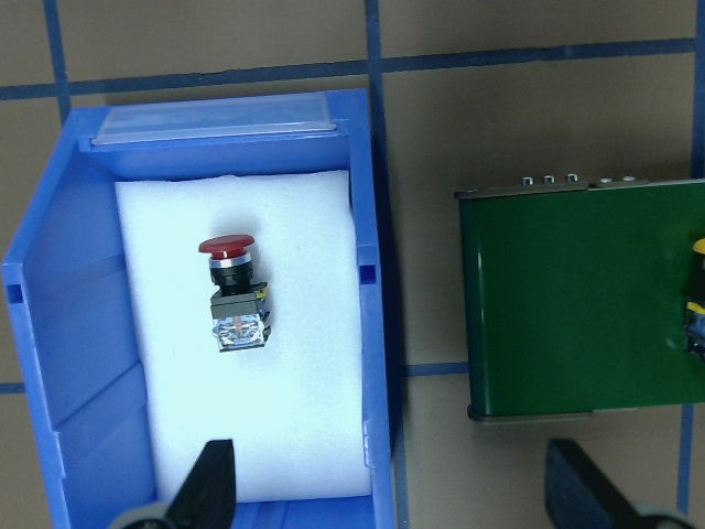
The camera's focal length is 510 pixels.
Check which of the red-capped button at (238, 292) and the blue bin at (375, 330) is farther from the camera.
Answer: the red-capped button
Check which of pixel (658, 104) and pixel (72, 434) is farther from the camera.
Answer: pixel (658, 104)
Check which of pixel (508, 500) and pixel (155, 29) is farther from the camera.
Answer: pixel (508, 500)
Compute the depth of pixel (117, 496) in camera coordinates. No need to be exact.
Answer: approx. 14 inches
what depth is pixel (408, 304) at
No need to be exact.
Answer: approx. 16 inches
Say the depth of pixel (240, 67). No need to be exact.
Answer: approx. 15 inches
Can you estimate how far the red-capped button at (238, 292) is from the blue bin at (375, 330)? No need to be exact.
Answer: approx. 5 inches
